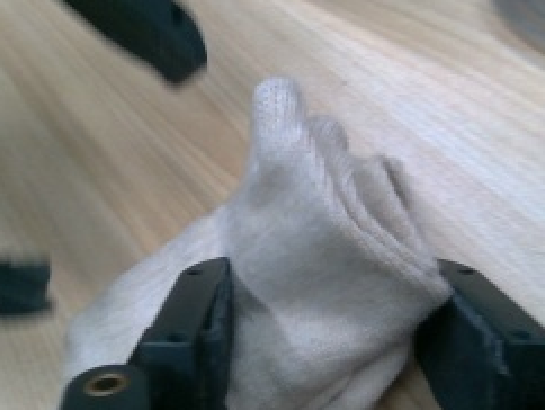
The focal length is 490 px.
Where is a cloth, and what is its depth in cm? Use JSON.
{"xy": [341, 284], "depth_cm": 7.9}
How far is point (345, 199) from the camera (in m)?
0.08
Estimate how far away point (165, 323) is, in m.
0.07
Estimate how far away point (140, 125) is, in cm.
16.5
